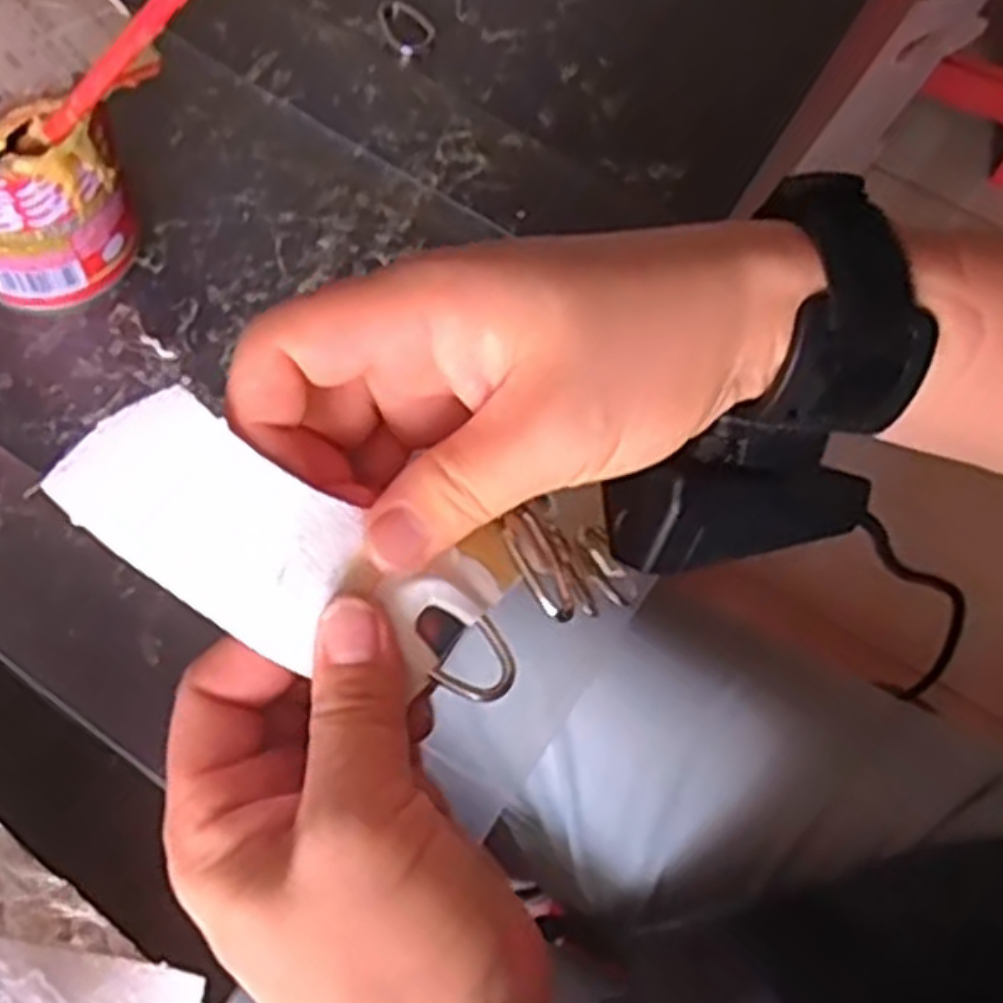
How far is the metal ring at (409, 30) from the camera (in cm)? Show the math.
Opposite edges: (380, 3), (428, 51)
Physical size ≈ 2.7 cm
Apparent size = √((428 - 380)² + (51 - 3)²) = 68 px
Focal length ≈ 1050 px
Distance = focal length × physical size / apparent size = 1050 × 2.7 / 68 = 41.7 cm
